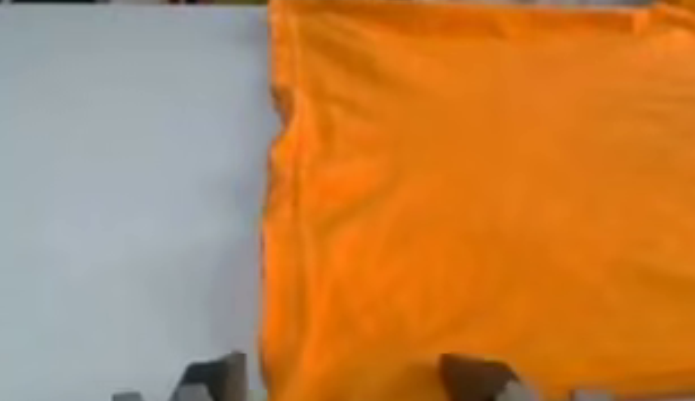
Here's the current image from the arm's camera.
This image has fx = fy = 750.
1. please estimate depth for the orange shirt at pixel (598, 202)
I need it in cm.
33.7
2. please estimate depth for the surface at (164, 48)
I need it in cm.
51.8
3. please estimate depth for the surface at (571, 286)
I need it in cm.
28.1
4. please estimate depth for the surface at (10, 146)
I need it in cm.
37.6
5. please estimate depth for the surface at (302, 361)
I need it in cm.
23.0
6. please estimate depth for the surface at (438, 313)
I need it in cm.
26.2
